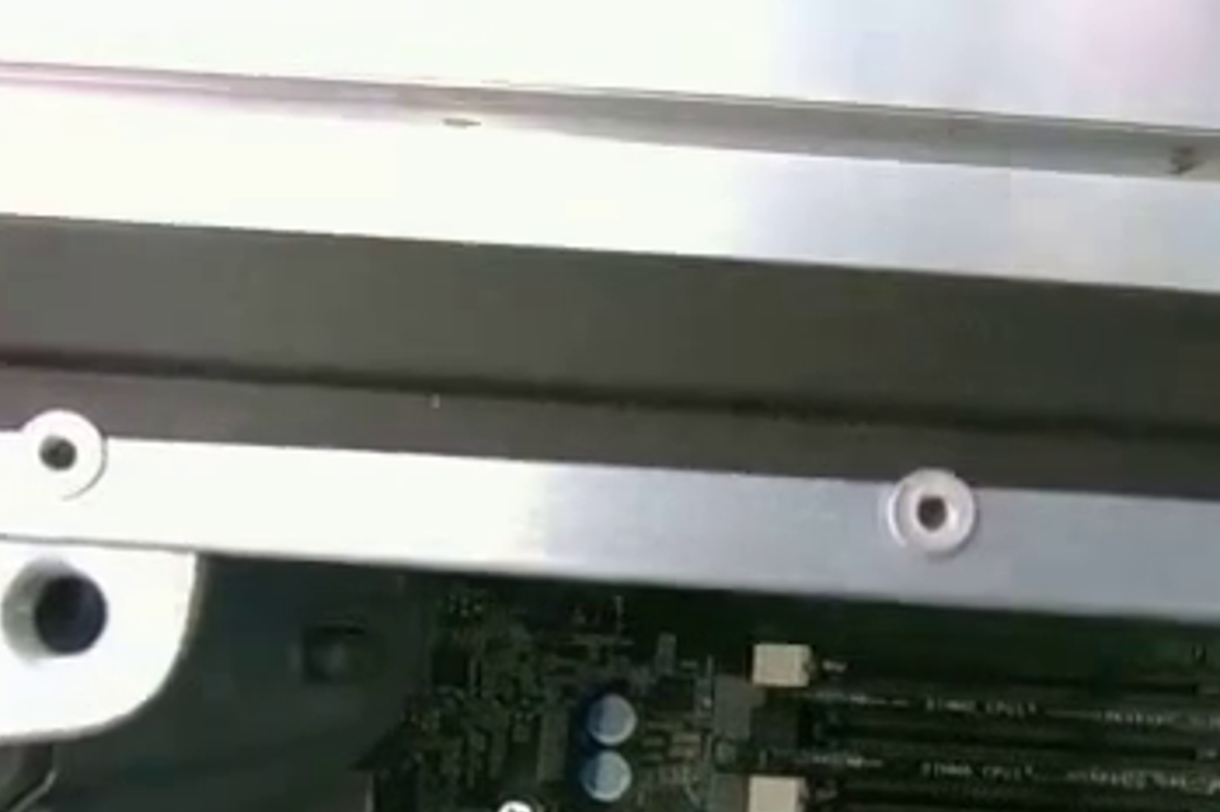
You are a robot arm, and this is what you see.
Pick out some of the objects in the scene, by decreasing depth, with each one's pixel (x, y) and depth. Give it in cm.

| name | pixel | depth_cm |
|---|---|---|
| blue capacitor | [608, 775] | 22.4 |
| blue capacitor | [608, 723] | 22.3 |

